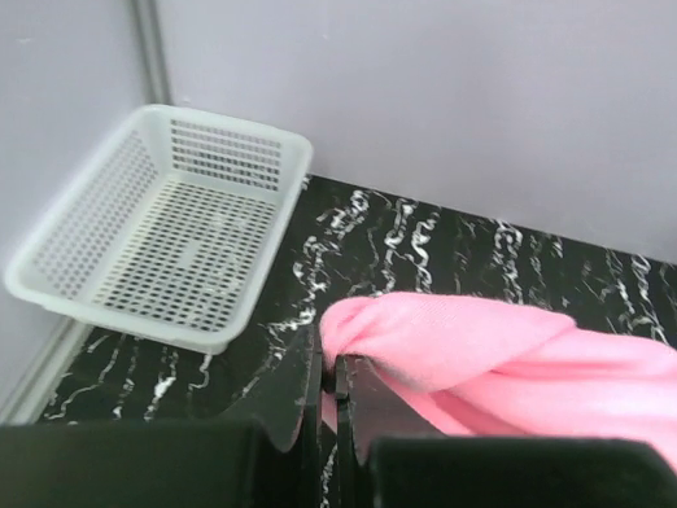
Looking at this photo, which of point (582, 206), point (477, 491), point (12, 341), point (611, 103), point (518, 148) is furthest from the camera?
point (582, 206)

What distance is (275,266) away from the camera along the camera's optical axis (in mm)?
692

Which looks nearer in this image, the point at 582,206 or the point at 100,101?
the point at 100,101

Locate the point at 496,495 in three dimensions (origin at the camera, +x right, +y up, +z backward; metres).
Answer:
(0.010, -0.015, -0.031)

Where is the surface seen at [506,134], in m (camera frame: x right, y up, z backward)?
(0.226, 0.161, -0.687)

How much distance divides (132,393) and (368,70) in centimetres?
48.6

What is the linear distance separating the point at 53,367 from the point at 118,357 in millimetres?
70

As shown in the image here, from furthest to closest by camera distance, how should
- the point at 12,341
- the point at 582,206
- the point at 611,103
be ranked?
the point at 582,206, the point at 611,103, the point at 12,341

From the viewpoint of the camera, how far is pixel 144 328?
19.60 inches

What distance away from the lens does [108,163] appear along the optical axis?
0.650 metres

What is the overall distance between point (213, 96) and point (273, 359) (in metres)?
0.394

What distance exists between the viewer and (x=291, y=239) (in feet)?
2.389

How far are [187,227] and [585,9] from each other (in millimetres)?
552

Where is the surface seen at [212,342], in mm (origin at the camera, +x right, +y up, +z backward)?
(-126, -88, -498)

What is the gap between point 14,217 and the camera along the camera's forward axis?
0.521 metres

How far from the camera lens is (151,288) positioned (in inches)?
25.21

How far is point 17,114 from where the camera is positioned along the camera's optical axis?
49.3 centimetres

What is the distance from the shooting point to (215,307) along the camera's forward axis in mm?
635

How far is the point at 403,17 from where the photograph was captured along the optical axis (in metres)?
0.600

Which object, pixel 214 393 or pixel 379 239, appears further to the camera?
pixel 379 239

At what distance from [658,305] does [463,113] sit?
1.328 ft

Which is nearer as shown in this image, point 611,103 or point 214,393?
point 214,393

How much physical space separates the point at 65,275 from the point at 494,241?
0.591 meters
